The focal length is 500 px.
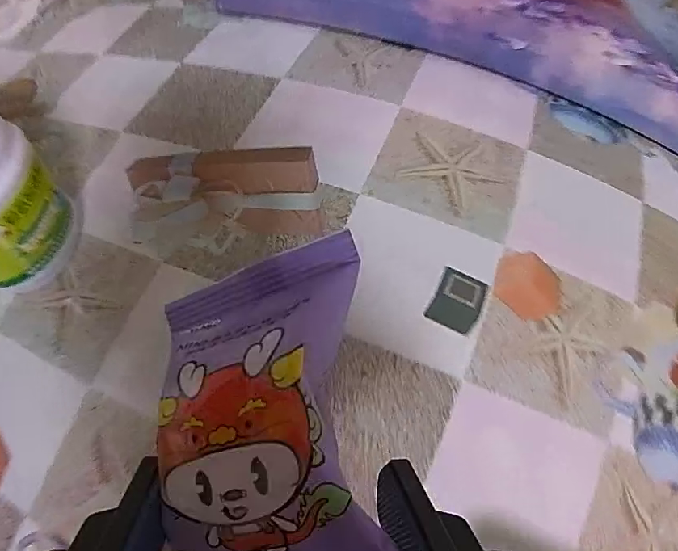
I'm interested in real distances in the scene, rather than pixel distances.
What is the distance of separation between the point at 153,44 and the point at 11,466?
259 mm

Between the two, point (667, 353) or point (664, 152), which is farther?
point (664, 152)

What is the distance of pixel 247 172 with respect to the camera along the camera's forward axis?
0.22 m

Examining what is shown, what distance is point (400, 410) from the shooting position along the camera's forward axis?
17.3cm

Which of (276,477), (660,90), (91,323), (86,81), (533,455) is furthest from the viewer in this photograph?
(86,81)

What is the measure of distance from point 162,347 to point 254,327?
0.304ft

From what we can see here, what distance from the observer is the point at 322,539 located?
86 millimetres

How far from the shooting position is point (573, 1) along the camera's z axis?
20.9 centimetres

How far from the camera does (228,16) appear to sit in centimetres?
28.9

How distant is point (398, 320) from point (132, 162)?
15.2cm

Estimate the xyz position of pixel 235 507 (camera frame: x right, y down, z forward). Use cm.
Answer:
(-1.9, 4.5, 8.7)

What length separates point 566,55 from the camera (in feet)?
0.76

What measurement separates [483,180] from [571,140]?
0.06 m

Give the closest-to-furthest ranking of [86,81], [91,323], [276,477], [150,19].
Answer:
[276,477] < [91,323] < [86,81] < [150,19]

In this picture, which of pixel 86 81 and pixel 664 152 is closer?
pixel 664 152

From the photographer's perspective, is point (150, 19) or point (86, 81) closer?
point (86, 81)

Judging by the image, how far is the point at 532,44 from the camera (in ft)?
0.77

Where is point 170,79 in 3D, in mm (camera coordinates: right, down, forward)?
(-93, -116, 260)

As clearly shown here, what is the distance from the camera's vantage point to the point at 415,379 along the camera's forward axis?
0.585 ft

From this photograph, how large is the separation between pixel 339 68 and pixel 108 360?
19.1 cm

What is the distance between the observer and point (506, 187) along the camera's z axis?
0.22 metres

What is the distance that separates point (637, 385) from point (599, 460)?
1.44 inches

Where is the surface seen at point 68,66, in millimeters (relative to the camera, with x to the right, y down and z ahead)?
(-174, -147, 277)
